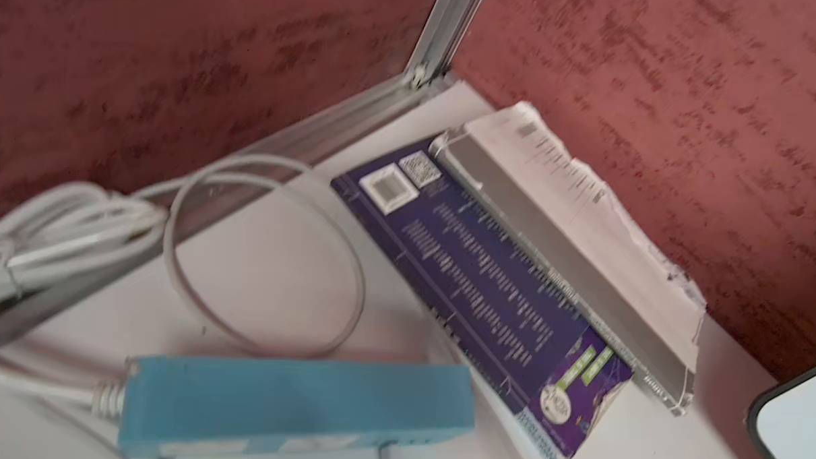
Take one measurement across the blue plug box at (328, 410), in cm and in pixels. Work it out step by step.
Real size ≈ 18.1 cm
Edges: (94, 410), (475, 410)
Apparent size = 475 - 94 = 381 px
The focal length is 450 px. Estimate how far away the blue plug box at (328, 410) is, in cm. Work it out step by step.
Depth = focal length · real size / apparent size = 450 · 18.1 / 381 = 21.4 cm
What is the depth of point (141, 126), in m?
0.258
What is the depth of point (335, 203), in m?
0.339
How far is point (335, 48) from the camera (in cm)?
37.0
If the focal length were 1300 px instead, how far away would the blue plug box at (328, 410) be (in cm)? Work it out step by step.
Depth = focal length · real size / apparent size = 1300 · 18.1 / 381 = 61.8 cm
